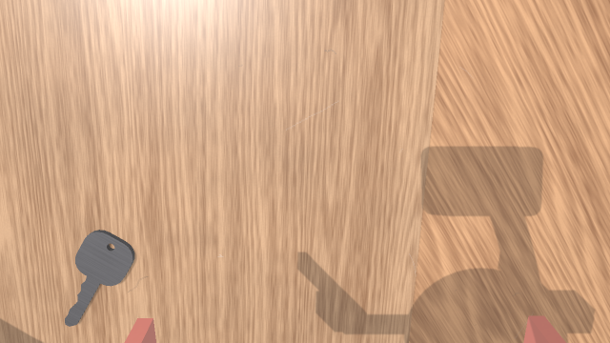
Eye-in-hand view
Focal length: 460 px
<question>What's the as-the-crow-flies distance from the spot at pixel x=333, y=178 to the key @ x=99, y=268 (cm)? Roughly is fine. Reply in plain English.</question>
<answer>I'd say 13 centimeters.</answer>
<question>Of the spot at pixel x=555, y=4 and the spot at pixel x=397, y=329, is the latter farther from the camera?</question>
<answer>Yes.</answer>
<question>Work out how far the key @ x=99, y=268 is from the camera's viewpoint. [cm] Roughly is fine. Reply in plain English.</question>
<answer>23 centimeters or so.</answer>
